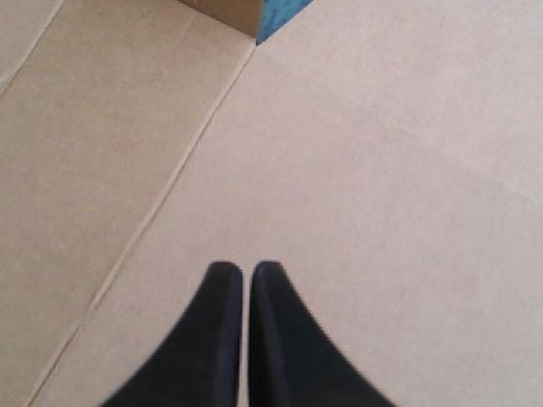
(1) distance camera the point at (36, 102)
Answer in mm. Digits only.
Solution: 304
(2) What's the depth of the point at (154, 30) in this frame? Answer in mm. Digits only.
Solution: 311
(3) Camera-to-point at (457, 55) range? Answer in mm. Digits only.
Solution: 323
